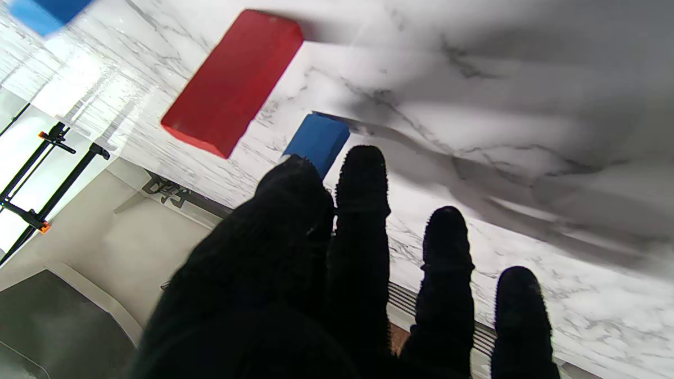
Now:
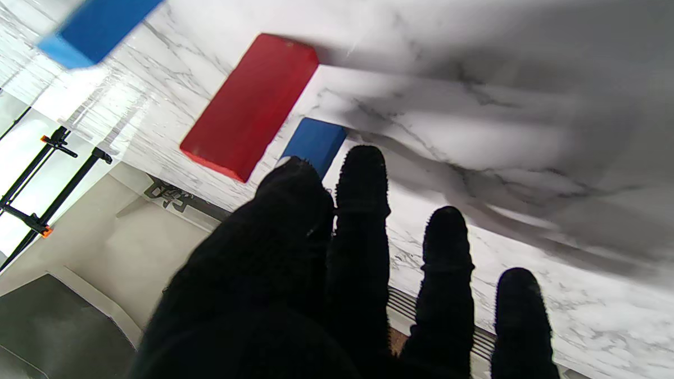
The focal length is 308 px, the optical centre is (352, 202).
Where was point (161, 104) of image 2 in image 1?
[153, 93]
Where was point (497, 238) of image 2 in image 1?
[491, 226]
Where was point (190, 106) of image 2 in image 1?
hidden
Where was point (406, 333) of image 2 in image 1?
[405, 329]
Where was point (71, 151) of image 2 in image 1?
[69, 147]
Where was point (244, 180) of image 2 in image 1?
[226, 156]
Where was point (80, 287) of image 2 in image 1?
[78, 282]
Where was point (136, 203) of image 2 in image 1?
[134, 199]
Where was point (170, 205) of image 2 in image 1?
[168, 201]
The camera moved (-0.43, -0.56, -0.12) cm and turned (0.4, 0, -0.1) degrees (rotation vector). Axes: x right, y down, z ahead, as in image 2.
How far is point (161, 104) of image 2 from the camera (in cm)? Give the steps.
Match in image 1: (153, 93)
Lens distortion: small
With the camera's turn undone = (153, 93) rotated by (-0.4, 0, 0.1) degrees = (154, 95)
Parallax in y = 95 - 104 = -9 px, too small to triangulate
Depth by eye ≈ 21.4 cm
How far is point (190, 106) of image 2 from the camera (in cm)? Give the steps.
Match in image 1: hidden, so can't triangulate
Depth by eye ≈ 18.8 cm
